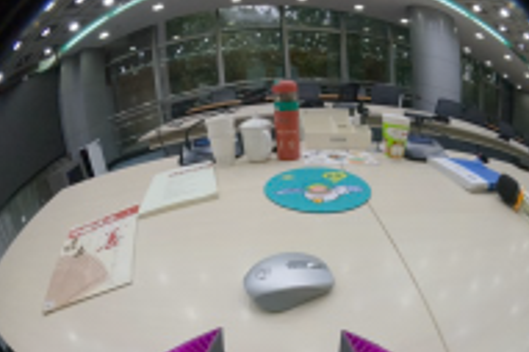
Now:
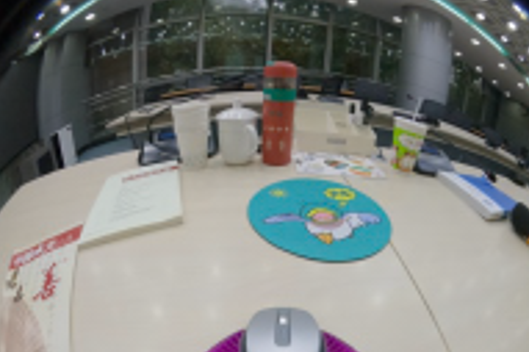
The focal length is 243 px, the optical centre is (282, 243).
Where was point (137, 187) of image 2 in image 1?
[181, 179]
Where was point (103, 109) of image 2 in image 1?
[129, 126]
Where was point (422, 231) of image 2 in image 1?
[398, 196]
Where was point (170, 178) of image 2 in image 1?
[207, 172]
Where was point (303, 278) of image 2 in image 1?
[298, 222]
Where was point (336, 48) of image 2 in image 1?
[351, 55]
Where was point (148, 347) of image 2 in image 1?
[192, 260]
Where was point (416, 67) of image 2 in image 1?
[428, 68]
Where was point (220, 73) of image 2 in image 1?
[241, 87]
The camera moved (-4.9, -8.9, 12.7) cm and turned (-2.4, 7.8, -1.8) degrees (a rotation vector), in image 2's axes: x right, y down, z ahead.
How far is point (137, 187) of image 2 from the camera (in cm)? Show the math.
Same point in image 1: (181, 179)
Lens distortion: too large to triangulate
Estimated depth ≈ 39.5 cm
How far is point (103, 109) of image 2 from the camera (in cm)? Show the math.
Same point in image 1: (129, 126)
Lens distortion: too large to triangulate
Estimated depth ≈ 327.1 cm
